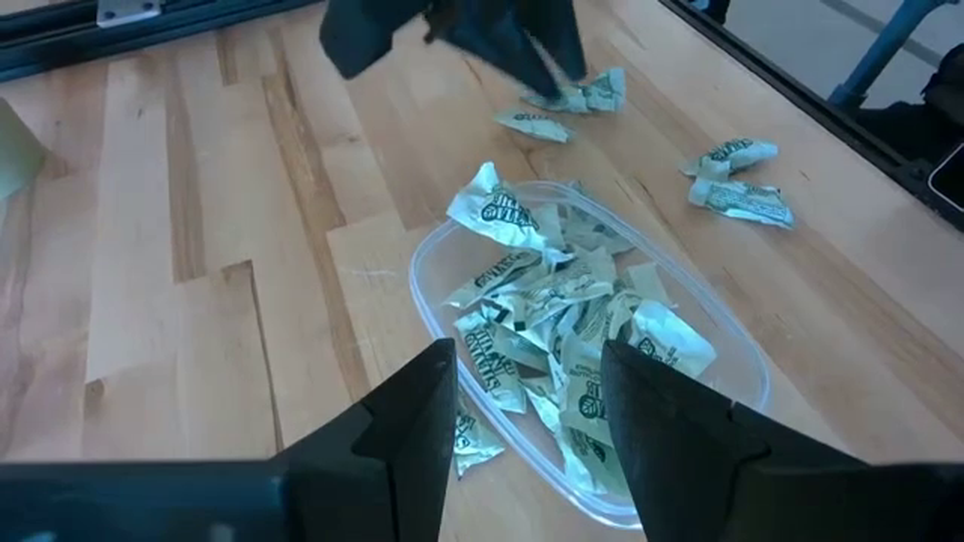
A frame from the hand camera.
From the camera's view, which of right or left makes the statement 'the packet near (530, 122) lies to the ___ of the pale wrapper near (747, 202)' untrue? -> Right
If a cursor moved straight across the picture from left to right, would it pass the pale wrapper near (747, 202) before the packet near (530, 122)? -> No
